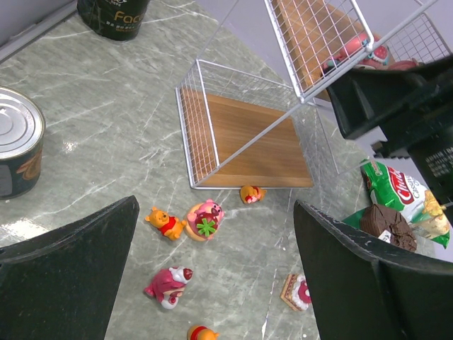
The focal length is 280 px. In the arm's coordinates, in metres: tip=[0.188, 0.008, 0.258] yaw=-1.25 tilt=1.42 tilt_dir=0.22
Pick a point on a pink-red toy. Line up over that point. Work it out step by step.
Pink-red toy: pixel (167, 286)
Spot straight below the gripper: (101, 268)
Offset right in the picture ≈ 0.066 m
Offset up in the picture ≈ -0.019 m
Picture right, in the arm's axes = (cos(yaw), sin(yaw)) = (cos(-1.25), sin(-1.25)) = (0.315, -0.949)
Picture up, in the arm's axes = (-sin(yaw), cos(yaw)) = (0.949, 0.315)
Move = offset right × picture right + offset up × picture up = 0.066 × (0.315, -0.949) + (-0.019) × (0.949, 0.315) = (0.003, -0.069) m
New position = tip + move = (0.188, 0.008) + (0.003, -0.069) = (0.191, -0.061) m
Distance to move = √(0.003² + (-0.069)²) = 0.069 m
Lined up before the move (within 0.02 m)? 0.069 ≥ 0.02, so no
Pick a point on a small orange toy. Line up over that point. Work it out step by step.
Small orange toy: pixel (168, 224)
Spot straight below the gripper: (101, 268)
Offset right in the picture ≈ 0.069 m
Offset up in the picture ≈ 0.061 m
Picture right, in the arm's axes = (cos(yaw), sin(yaw)) = (cos(-1.25), sin(-1.25)) = (0.315, -0.949)
Picture up, in the arm's axes = (-sin(yaw), cos(yaw)) = (0.949, 0.315)
Move = offset right × picture right + offset up × picture up = 0.069 × (0.315, -0.949) + 0.061 × (0.949, 0.315) = (0.080, -0.046) m
New position = tip + move = (0.188, 0.008) + (0.080, -0.046) = (0.268, -0.038) m
Distance to move = √(0.080² + (-0.046)²) = 0.092 m
Lined up before the move (within 0.02 m)? 0.092 ≥ 0.02, so no
